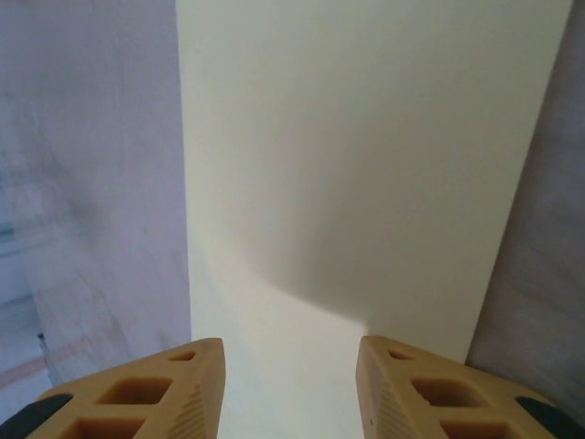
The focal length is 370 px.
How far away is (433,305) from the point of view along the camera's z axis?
7.7 cm

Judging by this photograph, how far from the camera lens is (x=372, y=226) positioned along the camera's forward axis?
0.273ft

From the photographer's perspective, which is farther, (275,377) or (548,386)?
(275,377)

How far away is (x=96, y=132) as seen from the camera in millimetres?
183

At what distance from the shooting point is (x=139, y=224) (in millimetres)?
174

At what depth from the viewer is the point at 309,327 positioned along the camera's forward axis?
0.350ft

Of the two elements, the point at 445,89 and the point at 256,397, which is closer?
the point at 445,89

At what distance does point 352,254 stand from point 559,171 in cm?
4.5

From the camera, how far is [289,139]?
9.3 cm

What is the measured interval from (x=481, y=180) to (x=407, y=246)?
0.81 inches

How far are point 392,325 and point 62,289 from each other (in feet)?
1.170

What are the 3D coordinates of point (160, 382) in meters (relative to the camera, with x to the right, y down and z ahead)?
(-0.026, 0.032, 0.072)

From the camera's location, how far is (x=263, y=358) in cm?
12.8

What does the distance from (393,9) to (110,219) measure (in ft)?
0.595

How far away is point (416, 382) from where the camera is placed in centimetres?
7.1

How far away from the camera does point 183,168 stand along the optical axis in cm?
13.3

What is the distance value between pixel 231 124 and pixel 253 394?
0.323 feet

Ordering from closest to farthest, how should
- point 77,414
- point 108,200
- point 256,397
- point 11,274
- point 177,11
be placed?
point 77,414 → point 177,11 → point 256,397 → point 108,200 → point 11,274

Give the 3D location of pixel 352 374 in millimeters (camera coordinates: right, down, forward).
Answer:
(16, 41, 99)

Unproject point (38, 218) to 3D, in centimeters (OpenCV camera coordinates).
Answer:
(-23.5, -0.1, 34.1)

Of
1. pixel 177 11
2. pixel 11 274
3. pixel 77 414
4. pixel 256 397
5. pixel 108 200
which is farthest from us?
pixel 11 274

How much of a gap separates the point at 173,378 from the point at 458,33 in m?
0.079

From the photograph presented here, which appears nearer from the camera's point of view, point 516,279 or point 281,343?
point 516,279
